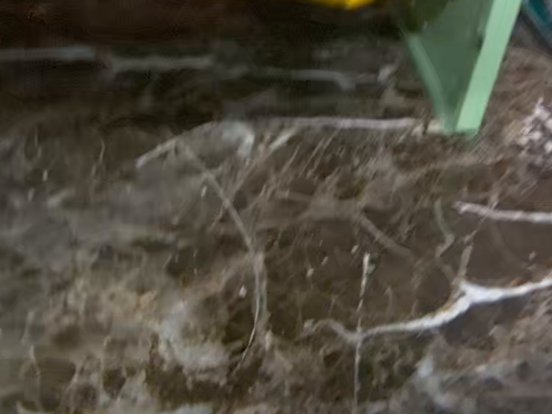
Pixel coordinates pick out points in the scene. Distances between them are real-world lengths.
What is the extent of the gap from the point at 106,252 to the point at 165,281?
29mm

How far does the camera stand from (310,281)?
0.20 m

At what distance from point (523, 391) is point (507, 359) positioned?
1.2 cm

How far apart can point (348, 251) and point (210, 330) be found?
0.204 feet

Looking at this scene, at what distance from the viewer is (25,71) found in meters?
0.30

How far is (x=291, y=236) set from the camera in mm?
212

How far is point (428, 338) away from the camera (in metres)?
0.18

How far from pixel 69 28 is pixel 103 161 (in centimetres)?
12.0

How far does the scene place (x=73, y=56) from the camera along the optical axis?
1.002 feet

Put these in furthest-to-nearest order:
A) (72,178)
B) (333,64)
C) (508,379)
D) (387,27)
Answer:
(387,27), (333,64), (72,178), (508,379)

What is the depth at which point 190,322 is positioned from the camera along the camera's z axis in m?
0.19

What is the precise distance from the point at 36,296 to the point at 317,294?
0.345 ft

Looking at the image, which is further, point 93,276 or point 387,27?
point 387,27

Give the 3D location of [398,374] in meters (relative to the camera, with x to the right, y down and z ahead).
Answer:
(0.046, 0.058, 0.169)

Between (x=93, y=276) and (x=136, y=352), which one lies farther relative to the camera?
(x=93, y=276)

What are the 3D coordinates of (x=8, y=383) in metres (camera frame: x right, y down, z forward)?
(-0.085, 0.055, 0.185)

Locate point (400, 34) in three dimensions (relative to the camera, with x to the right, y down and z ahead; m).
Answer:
(0.087, -0.112, 0.309)

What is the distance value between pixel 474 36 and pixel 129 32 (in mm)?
218

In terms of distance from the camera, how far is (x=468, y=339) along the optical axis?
0.17 meters

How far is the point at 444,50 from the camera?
237mm

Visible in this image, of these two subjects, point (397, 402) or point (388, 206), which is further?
point (388, 206)

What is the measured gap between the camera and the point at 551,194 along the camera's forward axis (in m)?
0.21

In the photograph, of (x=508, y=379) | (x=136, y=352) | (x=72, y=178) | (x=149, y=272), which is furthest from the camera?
(x=72, y=178)
